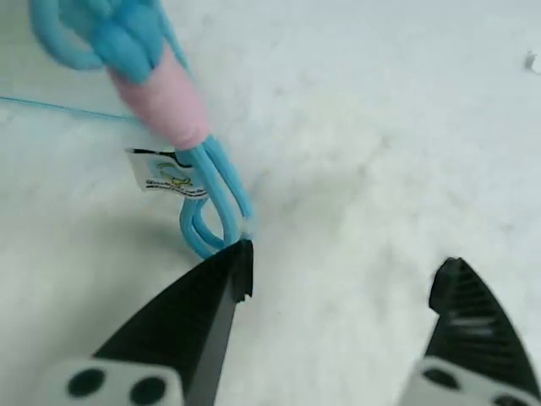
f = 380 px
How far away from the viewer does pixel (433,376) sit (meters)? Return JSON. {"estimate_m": 0.076}
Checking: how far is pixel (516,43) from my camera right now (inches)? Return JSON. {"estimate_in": 9.2}
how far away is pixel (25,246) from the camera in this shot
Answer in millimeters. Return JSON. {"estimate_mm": 201}
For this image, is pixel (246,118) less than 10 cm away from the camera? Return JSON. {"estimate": false}
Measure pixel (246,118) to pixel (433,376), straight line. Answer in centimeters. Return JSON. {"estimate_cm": 17.2}
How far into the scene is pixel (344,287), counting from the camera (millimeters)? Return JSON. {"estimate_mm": 192}
